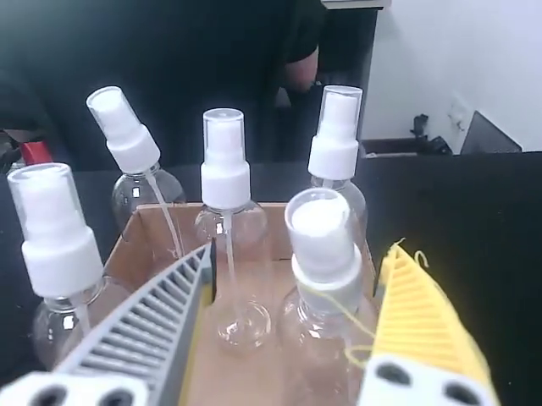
* **depth difference (the surface at (494, 272) farther than the surface at (179, 214)) (centimeters):** 5
* **the surface at (229, 187) z-depth (centimeters):** 18
* **the surface at (262, 348) → the surface at (179, 214) length (centimeters):** 10
